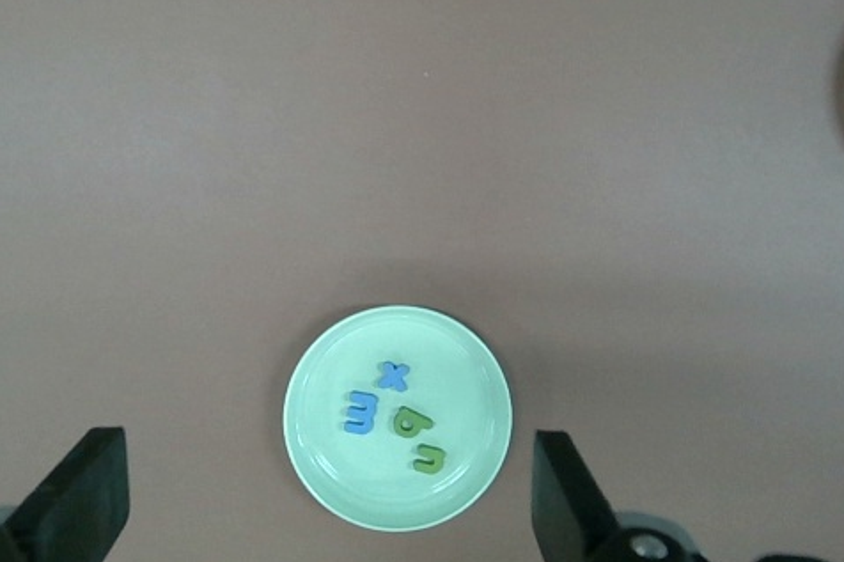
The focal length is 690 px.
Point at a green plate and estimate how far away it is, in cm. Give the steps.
Pixel: (477, 389)
Opposite edges: (282, 419), (511, 419)
Size in the image = 511 − 282 = 229 px
True size ≈ 20.1 cm
Distance from the camera = focal length × true size / size in the image = 690 × 20.1 / 229 = 60.6 cm
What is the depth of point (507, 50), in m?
0.623
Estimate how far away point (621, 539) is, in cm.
10.8
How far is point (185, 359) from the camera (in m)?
0.619
